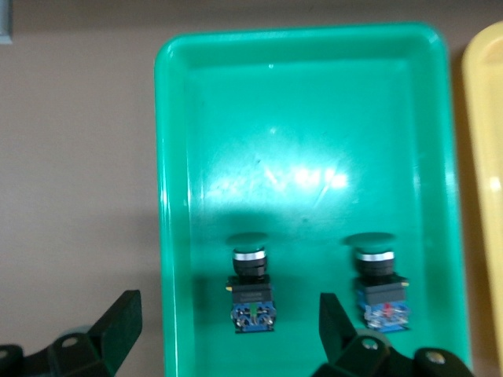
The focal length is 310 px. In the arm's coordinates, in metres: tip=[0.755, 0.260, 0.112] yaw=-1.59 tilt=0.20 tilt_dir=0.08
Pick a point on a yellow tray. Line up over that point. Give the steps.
Yellow tray: at (482, 60)
Going straight down, the gripper lands at: (242, 270)
Gap right in the image ≈ 0.209 m
Gap up in the image ≈ 0.174 m
Image right, in the arm's axes = (cos(yaw), sin(yaw)) = (cos(-1.59), sin(-1.59)) = (-0.019, -1.000)
Image up, in the arm's axes = (-sin(yaw), cos(yaw)) = (1.000, -0.019)
Move = gap right × image right + gap up × image up = 0.209 × (-0.019, -1.000) + 0.174 × (1.000, -0.019) = (0.170, -0.212) m
Goal = tip + move = (0.755, 0.260) + (0.170, -0.212) = (0.925, 0.048) m
Distance to move = √(0.170² + (-0.212)²) = 0.272 m
Lined up before the move (within 0.02 m)? 0.272 ≥ 0.02, so no
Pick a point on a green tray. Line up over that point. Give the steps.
Green tray: at (306, 137)
Going straight down, the gripper lands at: (242, 270)
Gap right in the image ≈ 0.061 m
Gap up in the image ≈ 0.118 m
Image right, in the arm's axes = (cos(yaw), sin(yaw)) = (cos(-1.59), sin(-1.59)) = (-0.019, -1.000)
Image up, in the arm's axes = (-sin(yaw), cos(yaw)) = (1.000, -0.019)
Move = gap right × image right + gap up × image up = 0.061 × (-0.019, -1.000) + 0.118 × (1.000, -0.019) = (0.117, -0.063) m
Goal = tip + move = (0.755, 0.260) + (0.117, -0.063) = (0.872, 0.197) m
Distance to move = √(0.117² + (-0.063)²) = 0.133 m
Lined up before the move (within 0.02 m)? 0.133 ≥ 0.02, so no
